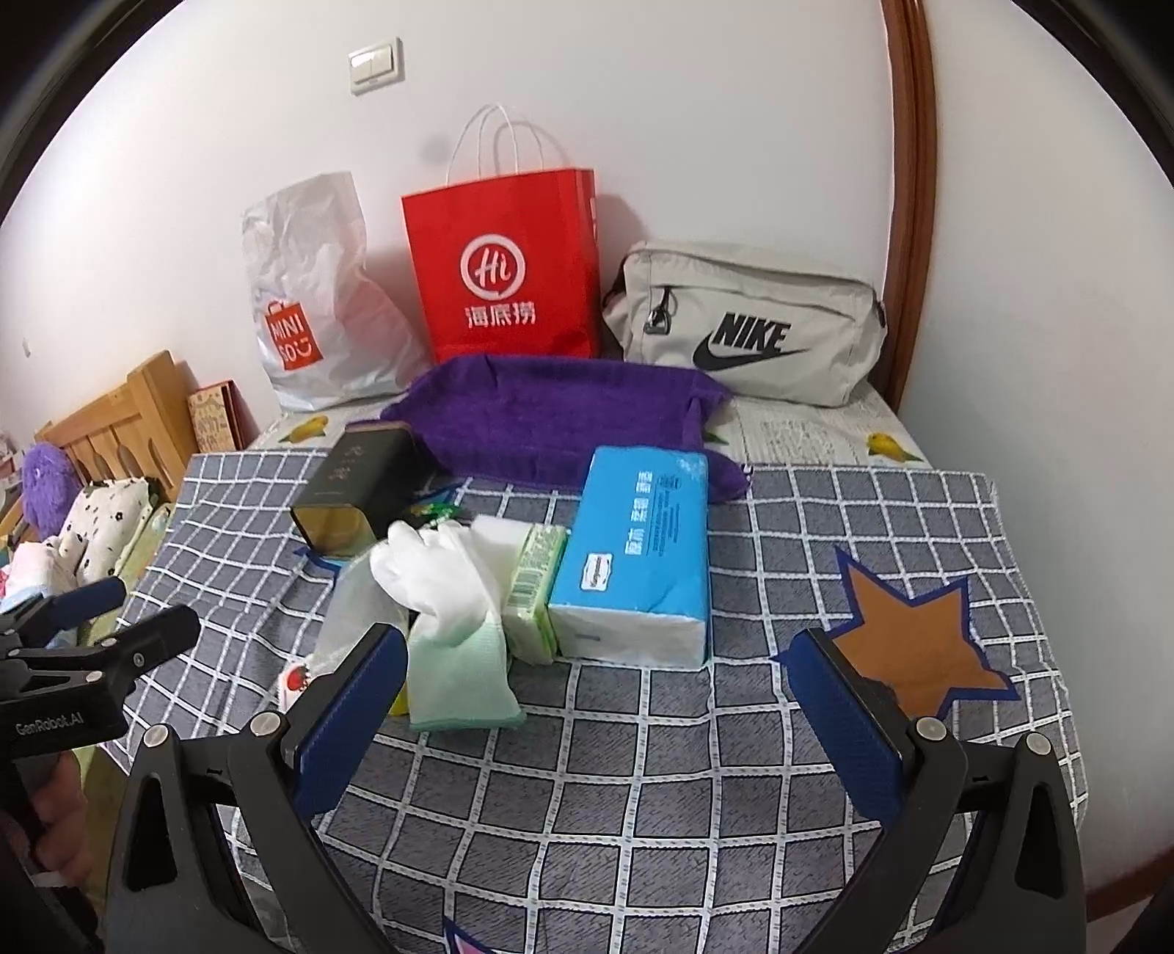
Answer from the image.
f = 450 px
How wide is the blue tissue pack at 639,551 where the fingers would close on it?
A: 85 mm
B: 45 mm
A
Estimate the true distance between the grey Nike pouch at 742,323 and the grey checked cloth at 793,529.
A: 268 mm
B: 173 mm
A
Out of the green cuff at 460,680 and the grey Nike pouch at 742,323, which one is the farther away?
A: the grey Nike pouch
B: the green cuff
A
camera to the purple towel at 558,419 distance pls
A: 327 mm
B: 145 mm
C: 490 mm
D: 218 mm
C
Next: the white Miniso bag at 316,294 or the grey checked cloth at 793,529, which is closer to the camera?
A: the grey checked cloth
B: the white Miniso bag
A
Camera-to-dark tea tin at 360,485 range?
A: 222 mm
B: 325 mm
B
